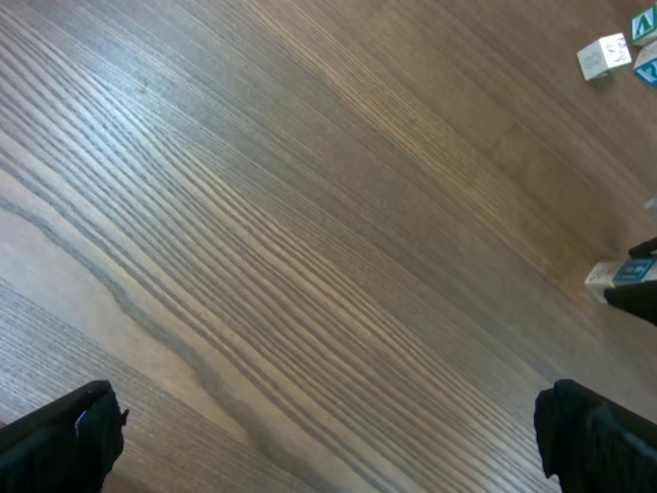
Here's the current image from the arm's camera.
* **the surface at 594,266 depth beyond the surface at 99,182:** 103 mm
* **the surface at 196,201 distance from viewpoint:** 341 mm
* **sensor-to-surface at 457,95 distance:** 407 mm
* **the surface at 371,273 depth from viewpoint:** 370 mm
* **the surface at 375,277 camera range:** 371 mm
* **distance camera to the surface at 531,74:** 431 mm
